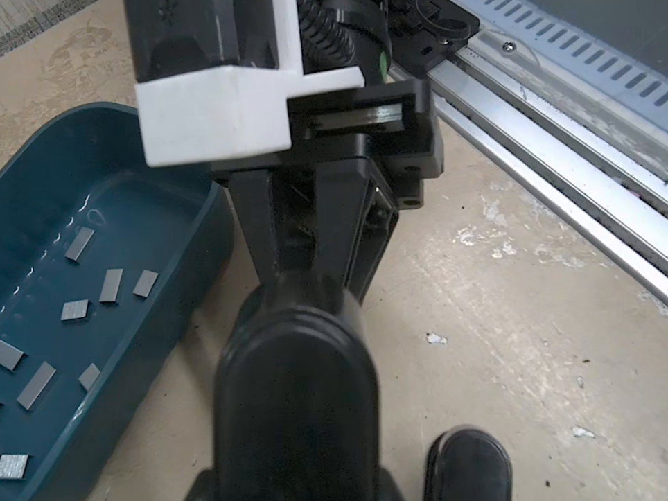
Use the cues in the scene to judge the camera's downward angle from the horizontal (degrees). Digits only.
61
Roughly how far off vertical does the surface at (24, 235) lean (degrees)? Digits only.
7
